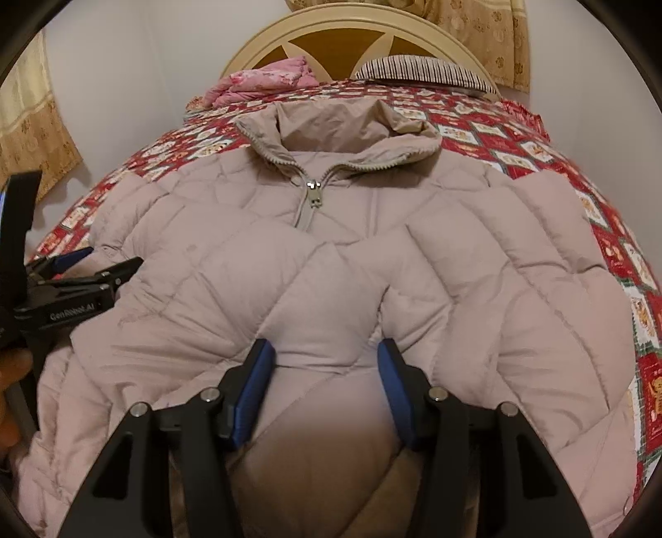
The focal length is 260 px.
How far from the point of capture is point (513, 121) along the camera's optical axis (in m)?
0.489

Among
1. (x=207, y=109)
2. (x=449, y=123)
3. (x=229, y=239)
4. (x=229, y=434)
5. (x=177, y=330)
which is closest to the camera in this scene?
(x=229, y=434)

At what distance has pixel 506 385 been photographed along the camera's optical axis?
0.279ft

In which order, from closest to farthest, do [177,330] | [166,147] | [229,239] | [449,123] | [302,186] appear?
[177,330] < [229,239] < [302,186] < [449,123] < [166,147]

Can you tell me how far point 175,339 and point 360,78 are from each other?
3.881ft

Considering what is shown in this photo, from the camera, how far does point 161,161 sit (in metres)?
0.447

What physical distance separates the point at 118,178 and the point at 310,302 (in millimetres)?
658

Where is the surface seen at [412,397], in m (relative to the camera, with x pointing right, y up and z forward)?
(0.029, -0.037, 0.076)

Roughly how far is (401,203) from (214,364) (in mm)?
169

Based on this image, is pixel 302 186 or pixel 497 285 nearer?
pixel 497 285

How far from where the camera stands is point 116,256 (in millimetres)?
163

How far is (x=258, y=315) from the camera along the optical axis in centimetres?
12.1

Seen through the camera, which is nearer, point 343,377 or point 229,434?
point 229,434

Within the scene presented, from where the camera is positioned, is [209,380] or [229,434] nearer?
[229,434]

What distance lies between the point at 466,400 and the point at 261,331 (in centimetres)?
9.4

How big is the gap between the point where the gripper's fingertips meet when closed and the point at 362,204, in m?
0.122

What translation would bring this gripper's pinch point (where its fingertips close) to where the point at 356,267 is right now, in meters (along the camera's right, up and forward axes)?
(0.015, 0.046, 0.001)

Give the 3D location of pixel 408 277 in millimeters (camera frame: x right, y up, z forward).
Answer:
(42, 4, 123)

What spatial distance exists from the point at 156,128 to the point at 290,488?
225.5 centimetres

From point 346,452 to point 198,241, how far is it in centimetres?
15.1

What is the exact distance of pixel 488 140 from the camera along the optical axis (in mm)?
330

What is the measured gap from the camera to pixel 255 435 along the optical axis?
0.267 ft

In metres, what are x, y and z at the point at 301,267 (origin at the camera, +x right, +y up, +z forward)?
(-0.012, 0.010, 0.131)

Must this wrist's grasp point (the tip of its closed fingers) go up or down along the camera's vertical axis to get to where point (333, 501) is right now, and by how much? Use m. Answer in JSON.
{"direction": "down", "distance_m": 0.040}

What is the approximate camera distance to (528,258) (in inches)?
4.20

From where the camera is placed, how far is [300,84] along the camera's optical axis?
895 mm

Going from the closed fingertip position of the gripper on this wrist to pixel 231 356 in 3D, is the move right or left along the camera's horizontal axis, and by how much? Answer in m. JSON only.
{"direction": "left", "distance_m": 0.045}
